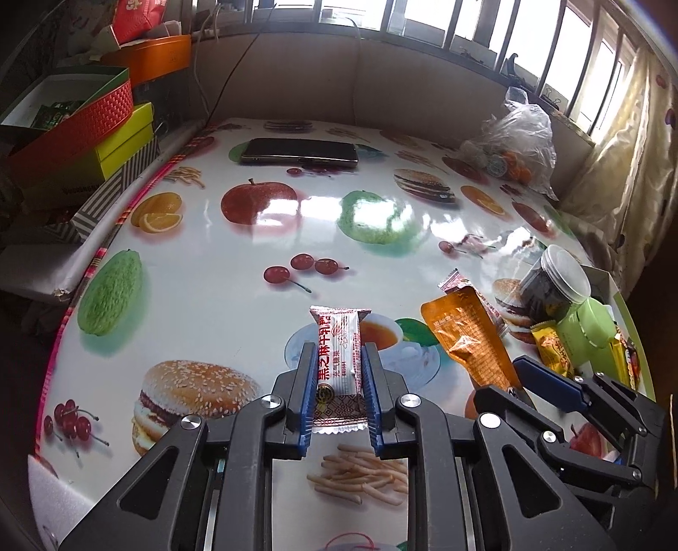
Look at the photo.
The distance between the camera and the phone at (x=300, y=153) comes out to 33 cm.
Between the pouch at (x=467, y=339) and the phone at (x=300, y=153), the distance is 31 cm.
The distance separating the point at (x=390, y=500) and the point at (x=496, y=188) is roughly 49 cm.
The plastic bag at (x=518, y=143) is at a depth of 38 cm.
